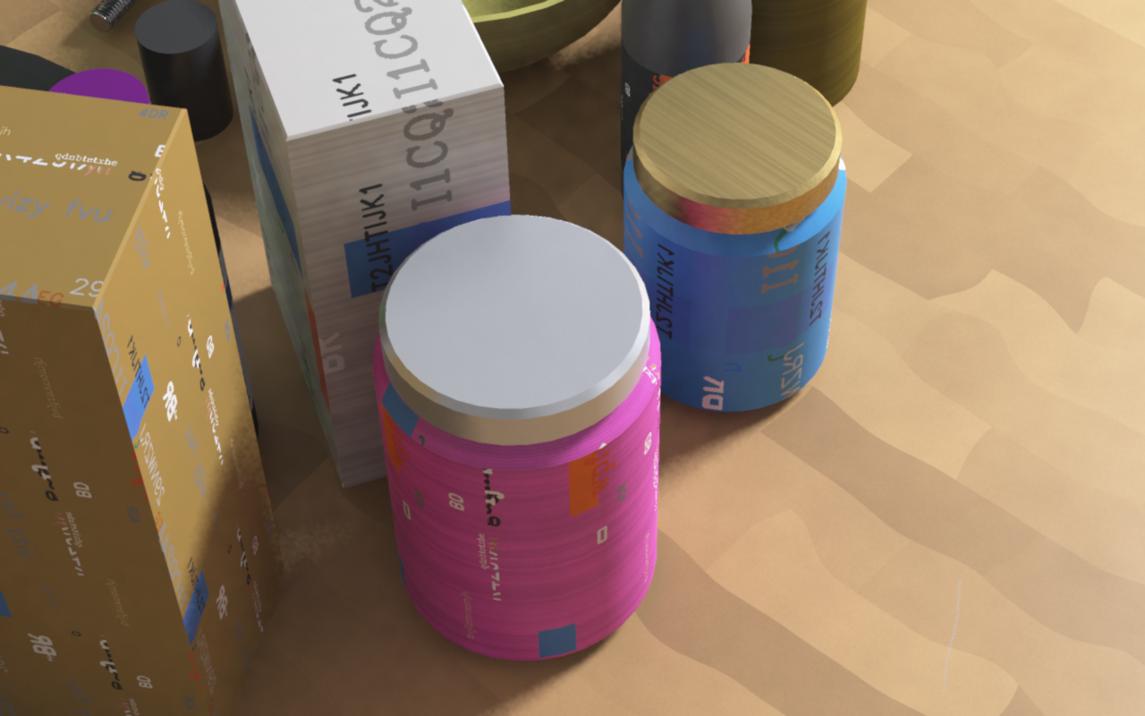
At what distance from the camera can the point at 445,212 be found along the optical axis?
612mm

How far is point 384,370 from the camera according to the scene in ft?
1.929

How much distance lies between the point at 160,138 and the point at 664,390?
0.792 feet

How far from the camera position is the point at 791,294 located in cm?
66.4

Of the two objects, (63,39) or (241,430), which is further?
(63,39)

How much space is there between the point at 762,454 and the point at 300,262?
17.0 centimetres

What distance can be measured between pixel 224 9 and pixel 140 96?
5.5 cm

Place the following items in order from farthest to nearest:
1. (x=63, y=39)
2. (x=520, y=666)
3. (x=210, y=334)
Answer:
(x=63, y=39) > (x=520, y=666) > (x=210, y=334)

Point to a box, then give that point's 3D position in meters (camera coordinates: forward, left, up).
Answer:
[360, 173], at (0.589, 0.059, 0.051)

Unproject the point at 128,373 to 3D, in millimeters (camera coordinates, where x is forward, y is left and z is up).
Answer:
(504, 105, -4)

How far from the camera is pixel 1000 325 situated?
0.732 metres

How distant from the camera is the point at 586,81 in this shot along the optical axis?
0.814 meters

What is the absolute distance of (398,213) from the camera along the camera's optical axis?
0.606 m

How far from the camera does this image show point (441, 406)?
0.561 metres

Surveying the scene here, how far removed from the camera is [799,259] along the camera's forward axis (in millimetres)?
653

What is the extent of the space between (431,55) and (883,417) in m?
0.211

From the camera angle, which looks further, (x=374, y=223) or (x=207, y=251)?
(x=374, y=223)

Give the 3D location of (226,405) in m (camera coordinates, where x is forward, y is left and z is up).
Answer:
(0.586, 0.095, -0.013)
